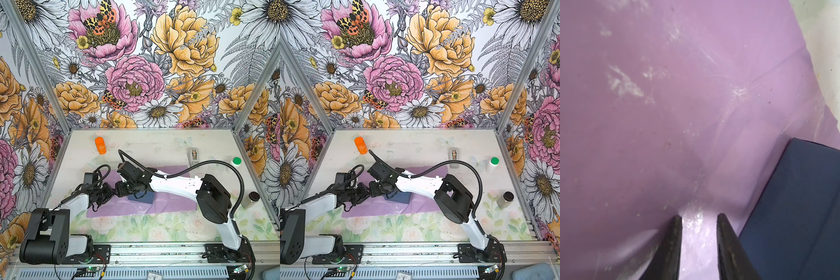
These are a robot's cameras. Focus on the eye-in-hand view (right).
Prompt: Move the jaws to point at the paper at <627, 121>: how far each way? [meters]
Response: left by 0.030 / up by 0.063

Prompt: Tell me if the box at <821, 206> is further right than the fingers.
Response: Yes.

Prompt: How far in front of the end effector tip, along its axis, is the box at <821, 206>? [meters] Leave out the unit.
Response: 0.020

